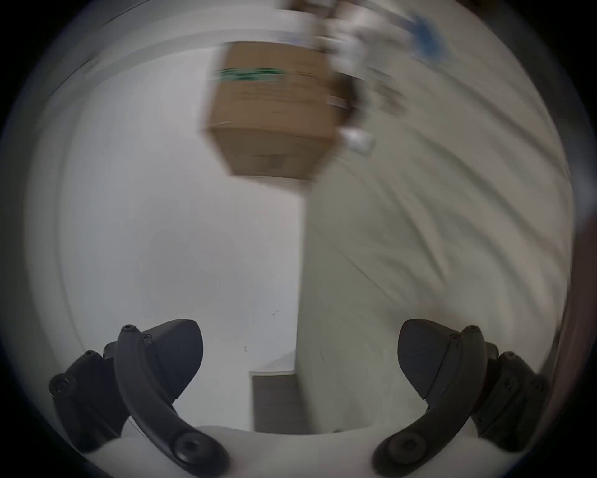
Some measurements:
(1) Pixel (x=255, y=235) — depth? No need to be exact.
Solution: 112 cm or so.
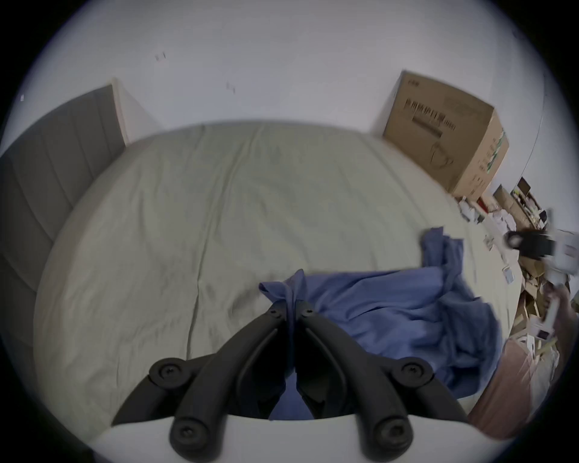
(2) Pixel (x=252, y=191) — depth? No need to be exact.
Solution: 32 cm or so.
